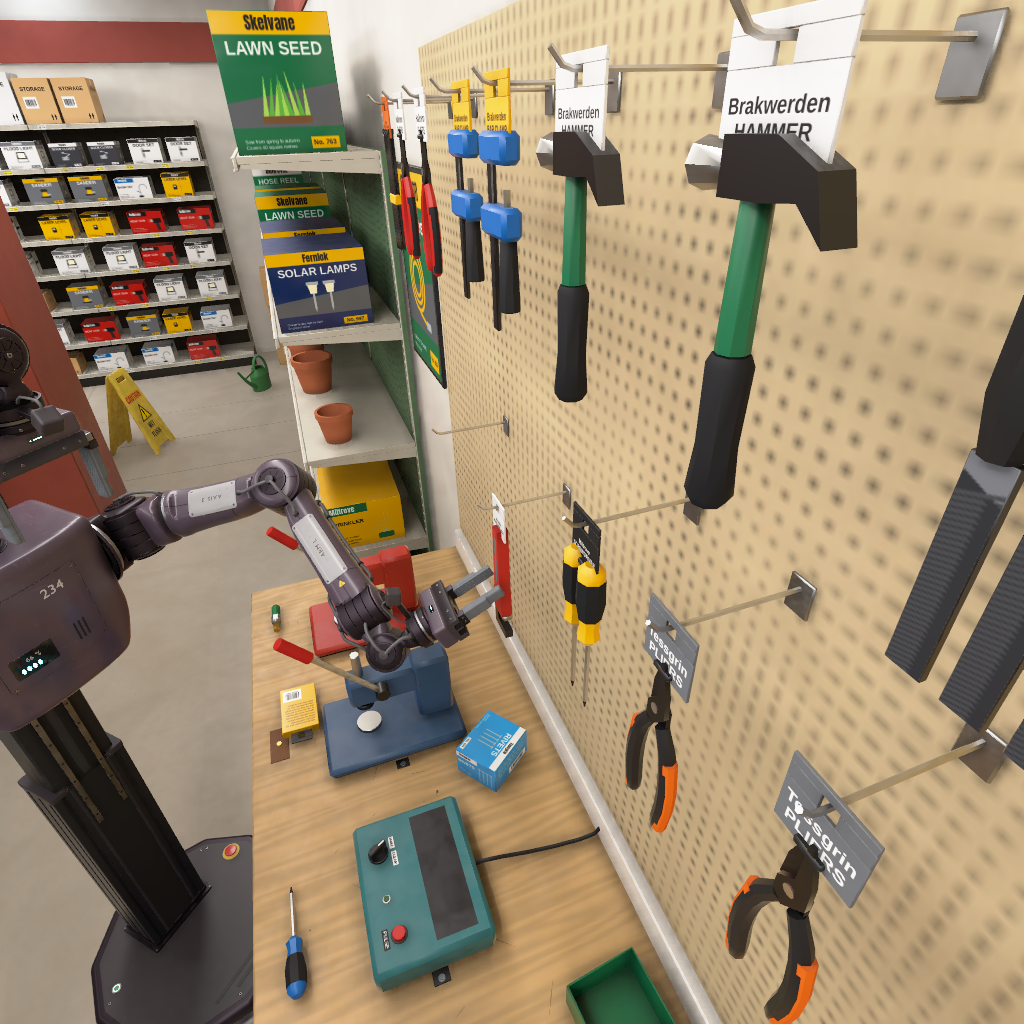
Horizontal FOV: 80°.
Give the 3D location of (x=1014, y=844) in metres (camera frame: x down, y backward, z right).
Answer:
(0.216, -0.397, 0.327)

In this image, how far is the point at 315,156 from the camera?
1747mm

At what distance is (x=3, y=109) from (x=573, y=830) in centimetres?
654.3

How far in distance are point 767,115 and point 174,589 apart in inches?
141.28

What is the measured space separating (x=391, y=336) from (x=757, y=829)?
182.2 cm

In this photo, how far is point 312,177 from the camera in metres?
4.29

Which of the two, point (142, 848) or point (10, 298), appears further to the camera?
point (10, 298)

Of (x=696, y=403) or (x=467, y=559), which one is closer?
(x=696, y=403)

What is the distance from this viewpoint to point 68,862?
2061 mm

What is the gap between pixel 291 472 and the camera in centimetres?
108.7

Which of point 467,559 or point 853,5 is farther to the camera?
point 467,559

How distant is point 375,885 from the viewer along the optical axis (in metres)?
1.06

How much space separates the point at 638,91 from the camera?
1.991 feet

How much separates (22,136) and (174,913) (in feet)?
20.85

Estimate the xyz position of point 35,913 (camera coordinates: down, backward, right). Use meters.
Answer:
(1.267, -1.929, -1.504)

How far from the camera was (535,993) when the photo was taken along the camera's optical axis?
97.0 centimetres

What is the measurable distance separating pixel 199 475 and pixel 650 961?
13.945 feet

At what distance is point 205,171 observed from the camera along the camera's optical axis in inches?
223.37

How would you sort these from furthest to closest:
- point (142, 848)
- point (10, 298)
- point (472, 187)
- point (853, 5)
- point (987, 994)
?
point (10, 298)
point (142, 848)
point (472, 187)
point (987, 994)
point (853, 5)

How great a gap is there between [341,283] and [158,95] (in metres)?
5.08

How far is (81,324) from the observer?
559.8 centimetres

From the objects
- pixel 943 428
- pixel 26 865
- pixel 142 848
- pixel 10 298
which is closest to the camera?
pixel 943 428

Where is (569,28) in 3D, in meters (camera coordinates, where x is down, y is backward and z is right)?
(-0.557, -0.705, 0.066)
